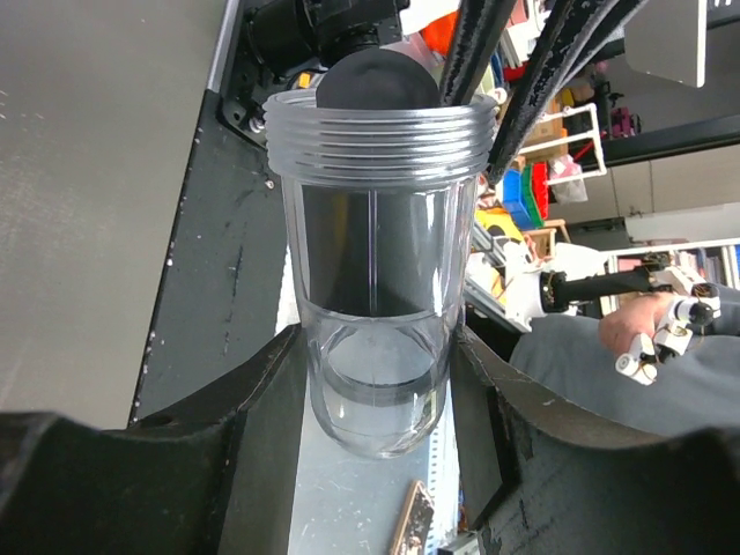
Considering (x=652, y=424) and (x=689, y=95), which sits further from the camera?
(x=689, y=95)

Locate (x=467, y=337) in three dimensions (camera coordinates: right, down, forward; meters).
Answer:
(0.027, 0.017, 0.131)

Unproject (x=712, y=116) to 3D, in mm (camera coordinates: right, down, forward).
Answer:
(3313, -1593, 4392)

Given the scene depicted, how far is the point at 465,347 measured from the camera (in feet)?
0.402

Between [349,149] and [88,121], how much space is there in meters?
0.275

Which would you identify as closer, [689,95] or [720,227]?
[720,227]

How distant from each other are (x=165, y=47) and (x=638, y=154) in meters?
4.637

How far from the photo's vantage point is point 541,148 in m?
3.573

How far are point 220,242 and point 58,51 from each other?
6.26 inches

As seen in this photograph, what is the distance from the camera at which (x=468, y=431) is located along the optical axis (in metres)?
0.112

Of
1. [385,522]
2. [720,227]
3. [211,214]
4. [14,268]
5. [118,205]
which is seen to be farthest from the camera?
[720,227]

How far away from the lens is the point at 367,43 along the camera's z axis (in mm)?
350

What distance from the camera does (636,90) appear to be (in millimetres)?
4942

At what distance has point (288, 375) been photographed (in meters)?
0.113

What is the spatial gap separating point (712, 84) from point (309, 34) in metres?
5.347

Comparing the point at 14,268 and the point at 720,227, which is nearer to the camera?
the point at 14,268

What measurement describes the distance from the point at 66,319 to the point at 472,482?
262mm

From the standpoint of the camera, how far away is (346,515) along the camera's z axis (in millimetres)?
479

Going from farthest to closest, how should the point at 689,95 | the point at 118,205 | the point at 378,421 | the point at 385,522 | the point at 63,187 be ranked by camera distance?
the point at 689,95, the point at 385,522, the point at 118,205, the point at 63,187, the point at 378,421

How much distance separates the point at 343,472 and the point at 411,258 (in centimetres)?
43.4

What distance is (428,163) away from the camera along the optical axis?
0.093 metres

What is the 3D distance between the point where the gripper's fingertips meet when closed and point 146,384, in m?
0.226

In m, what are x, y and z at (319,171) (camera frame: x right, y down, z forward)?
(-0.012, -0.022, 0.094)

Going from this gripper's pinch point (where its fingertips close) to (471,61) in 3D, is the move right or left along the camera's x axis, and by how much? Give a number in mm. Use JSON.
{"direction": "right", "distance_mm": 20}

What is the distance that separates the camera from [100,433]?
4.2 centimetres

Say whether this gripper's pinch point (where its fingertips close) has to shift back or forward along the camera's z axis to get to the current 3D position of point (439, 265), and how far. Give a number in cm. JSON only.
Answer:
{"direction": "back", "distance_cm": 3.9}

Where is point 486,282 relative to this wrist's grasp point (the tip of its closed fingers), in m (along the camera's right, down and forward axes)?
(0.230, -0.010, 0.796)
